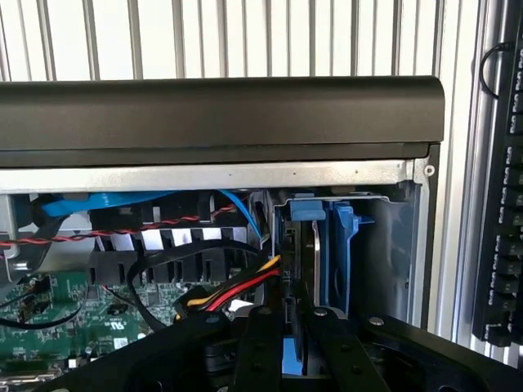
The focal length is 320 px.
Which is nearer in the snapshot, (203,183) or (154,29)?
(203,183)

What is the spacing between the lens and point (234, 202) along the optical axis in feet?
0.659

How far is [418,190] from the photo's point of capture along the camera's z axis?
14.8 cm

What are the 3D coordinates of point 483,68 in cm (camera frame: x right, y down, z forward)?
(21.2, -12.4, 30.2)

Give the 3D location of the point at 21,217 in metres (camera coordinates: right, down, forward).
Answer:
(-0.118, 0.009, 0.157)

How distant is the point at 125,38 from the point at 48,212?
20.1 cm

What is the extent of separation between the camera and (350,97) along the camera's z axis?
0.138 metres

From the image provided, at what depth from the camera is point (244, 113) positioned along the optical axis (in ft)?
0.447

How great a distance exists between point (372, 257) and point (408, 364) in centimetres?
12.6

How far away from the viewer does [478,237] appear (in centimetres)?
33.2

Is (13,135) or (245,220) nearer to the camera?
(13,135)

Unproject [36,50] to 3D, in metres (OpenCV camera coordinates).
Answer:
(-0.205, -0.136, 0.290)

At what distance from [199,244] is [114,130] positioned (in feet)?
0.271

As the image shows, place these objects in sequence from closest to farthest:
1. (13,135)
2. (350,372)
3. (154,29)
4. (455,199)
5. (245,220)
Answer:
(350,372) → (13,135) → (245,220) → (154,29) → (455,199)

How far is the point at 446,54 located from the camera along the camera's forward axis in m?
0.301

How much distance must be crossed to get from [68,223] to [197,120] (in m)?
0.138

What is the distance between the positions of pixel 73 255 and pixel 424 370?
318 mm

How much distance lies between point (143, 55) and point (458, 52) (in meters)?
0.296

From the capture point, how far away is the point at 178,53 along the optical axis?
0.295 m

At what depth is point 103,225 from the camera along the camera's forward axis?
0.211 m

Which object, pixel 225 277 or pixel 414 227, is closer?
pixel 414 227

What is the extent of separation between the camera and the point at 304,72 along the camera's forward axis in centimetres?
30.0

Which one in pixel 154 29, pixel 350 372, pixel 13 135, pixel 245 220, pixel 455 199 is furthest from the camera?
pixel 455 199
